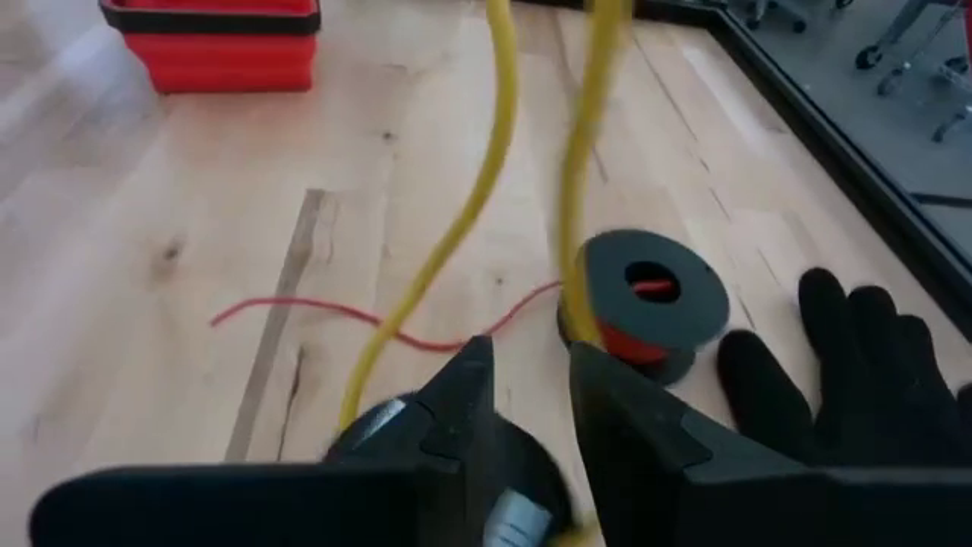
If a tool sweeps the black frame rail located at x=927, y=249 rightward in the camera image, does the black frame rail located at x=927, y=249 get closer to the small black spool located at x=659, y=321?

No

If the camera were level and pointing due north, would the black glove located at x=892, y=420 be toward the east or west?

East

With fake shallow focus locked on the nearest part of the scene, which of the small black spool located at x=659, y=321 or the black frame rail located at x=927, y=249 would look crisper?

The small black spool

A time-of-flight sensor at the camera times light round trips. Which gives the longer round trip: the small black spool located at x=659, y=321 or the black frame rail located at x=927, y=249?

The black frame rail

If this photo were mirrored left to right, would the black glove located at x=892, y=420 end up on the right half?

No

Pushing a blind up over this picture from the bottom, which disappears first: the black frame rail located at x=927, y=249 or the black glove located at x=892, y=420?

The black glove

